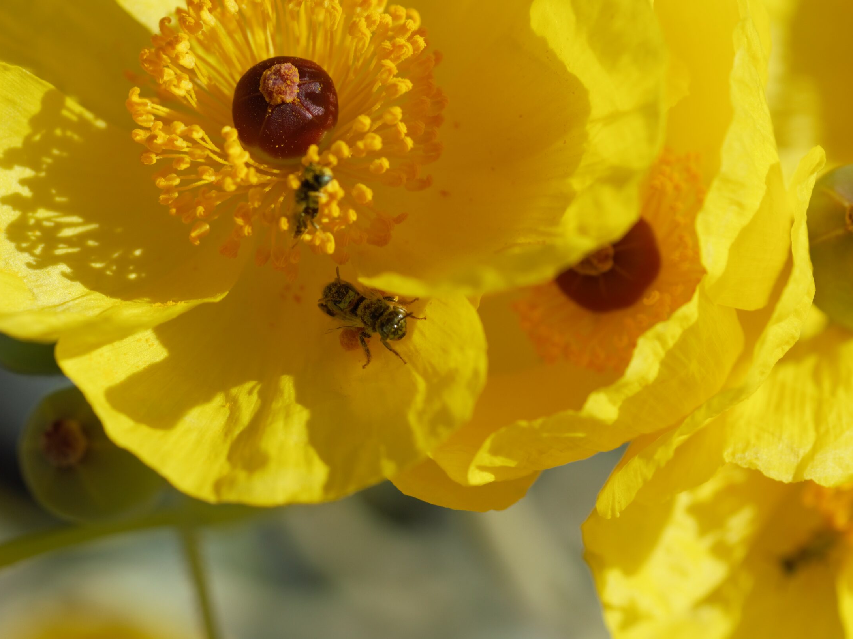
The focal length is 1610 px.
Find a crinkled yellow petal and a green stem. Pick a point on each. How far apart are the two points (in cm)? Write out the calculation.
Crinkled yellow petal: at (696, 326), depth ≈ 10.2 cm
Green stem: at (111, 529), depth ≈ 12.5 cm
Difference across the image ≈ 4.4 cm
Depth difference = 12.5 − 10.2 = 2.3 cm
Straight-line distance = √(difference across the image² + depth difference²) = √(4.4² + 2.3²) = 5.0 cm
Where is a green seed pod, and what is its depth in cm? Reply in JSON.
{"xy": [81, 463], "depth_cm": 11.8}
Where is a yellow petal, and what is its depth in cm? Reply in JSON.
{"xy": [279, 393], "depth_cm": 11.1}
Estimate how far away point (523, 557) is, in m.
0.161
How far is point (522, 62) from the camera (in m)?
0.112
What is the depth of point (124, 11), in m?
0.121
